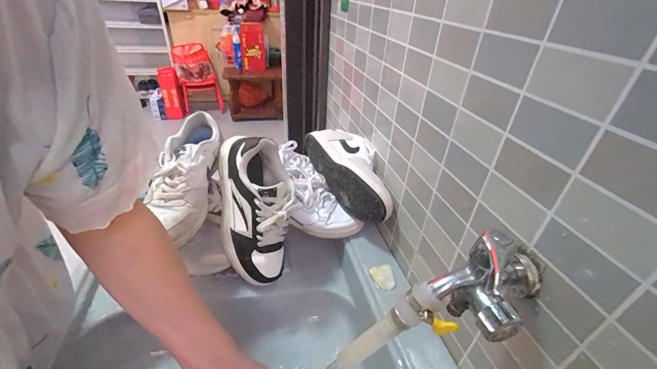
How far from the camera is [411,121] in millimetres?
455

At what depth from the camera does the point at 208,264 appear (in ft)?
1.75

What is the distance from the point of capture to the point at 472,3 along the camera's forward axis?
0.31 meters

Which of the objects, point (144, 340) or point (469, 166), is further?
point (144, 340)

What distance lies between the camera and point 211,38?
95.62 inches

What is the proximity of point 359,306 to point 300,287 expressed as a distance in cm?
12.2

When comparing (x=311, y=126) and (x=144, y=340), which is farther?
(x=311, y=126)

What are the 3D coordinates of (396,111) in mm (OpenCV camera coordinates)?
(112, -121, 493)

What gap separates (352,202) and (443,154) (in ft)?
0.69

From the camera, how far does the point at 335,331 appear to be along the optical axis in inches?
22.56

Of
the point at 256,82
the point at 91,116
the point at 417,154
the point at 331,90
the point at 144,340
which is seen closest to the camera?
the point at 91,116

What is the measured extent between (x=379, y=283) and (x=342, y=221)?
142mm

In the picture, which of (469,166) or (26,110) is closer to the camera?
(26,110)

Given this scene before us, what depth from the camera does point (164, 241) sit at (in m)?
0.36

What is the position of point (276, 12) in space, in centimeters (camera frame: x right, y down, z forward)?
(-42.1, -139.1, 240.1)

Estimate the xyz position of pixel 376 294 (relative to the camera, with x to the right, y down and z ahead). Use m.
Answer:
(0.081, 0.186, 0.502)

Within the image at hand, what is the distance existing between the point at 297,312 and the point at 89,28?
0.54 meters

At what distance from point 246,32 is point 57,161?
2.33m

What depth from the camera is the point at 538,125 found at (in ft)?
1.02

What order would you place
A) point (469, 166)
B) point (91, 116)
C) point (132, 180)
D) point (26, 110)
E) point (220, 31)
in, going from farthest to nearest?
point (220, 31) → point (469, 166) → point (132, 180) → point (91, 116) → point (26, 110)

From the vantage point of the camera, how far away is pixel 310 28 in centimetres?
128.8

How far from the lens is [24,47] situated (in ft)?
0.61

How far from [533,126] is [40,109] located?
0.43 metres
